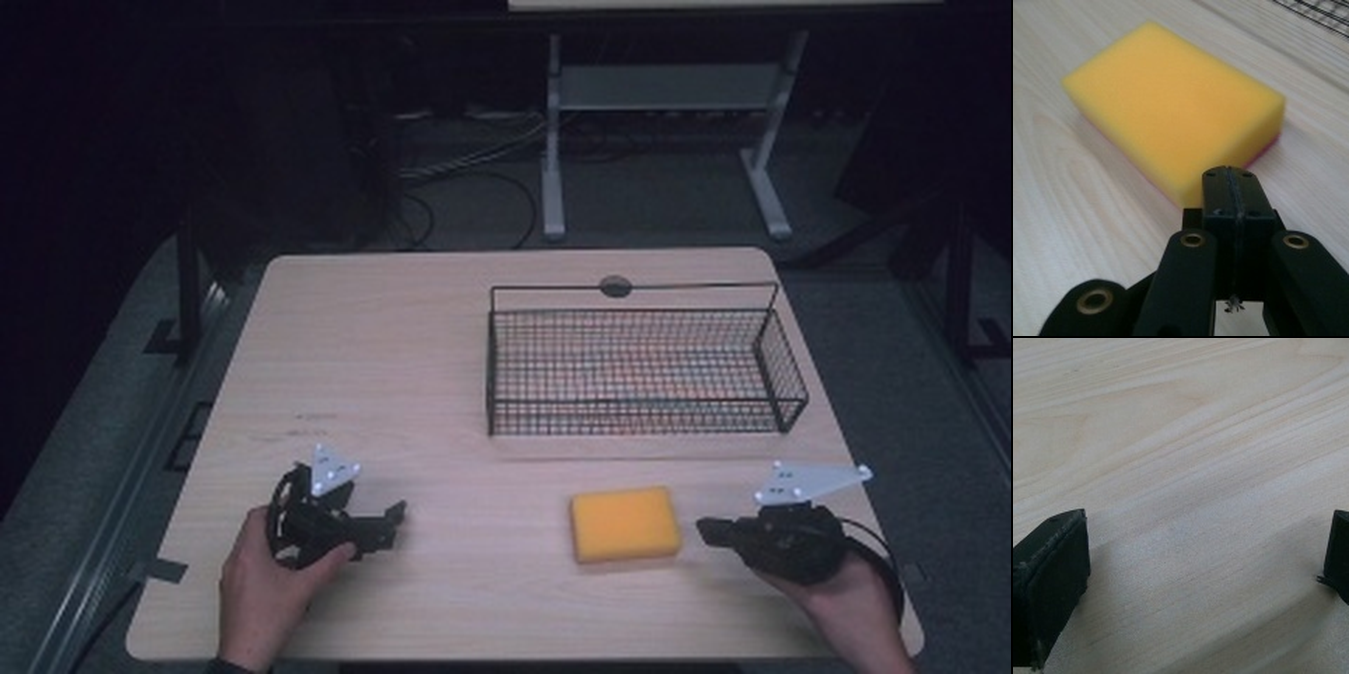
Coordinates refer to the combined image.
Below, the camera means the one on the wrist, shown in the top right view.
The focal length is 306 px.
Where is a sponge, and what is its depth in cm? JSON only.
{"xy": [1173, 105], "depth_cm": 14.8}
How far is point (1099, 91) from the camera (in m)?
0.16
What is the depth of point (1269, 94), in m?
0.14
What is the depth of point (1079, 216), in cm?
16.1
